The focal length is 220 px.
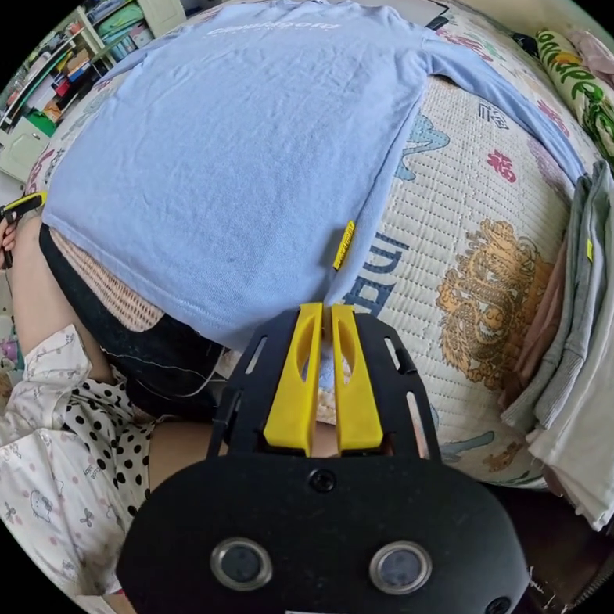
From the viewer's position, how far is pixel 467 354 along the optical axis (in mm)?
369

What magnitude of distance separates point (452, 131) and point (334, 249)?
50.0cm

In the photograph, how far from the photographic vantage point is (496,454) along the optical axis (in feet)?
1.195

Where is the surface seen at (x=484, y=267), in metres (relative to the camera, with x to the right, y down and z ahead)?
(0.372, -0.087, 0.375)

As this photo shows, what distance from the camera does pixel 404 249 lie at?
1.299ft

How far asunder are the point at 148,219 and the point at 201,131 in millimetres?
243

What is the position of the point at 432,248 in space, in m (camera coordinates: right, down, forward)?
(0.247, -0.119, 0.390)

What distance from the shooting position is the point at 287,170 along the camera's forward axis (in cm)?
39.1

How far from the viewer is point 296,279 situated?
0.386 meters

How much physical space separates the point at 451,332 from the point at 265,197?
439 mm

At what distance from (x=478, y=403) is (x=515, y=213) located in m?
0.476

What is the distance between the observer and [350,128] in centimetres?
39.2

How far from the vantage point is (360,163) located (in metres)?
0.391

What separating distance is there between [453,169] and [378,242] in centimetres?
28.7

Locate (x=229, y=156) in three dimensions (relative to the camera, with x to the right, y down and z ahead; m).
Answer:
(-0.169, -0.315, 0.400)

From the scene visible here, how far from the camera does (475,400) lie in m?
0.362

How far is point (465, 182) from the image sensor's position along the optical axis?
39.1 centimetres

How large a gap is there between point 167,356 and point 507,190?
90.2 cm
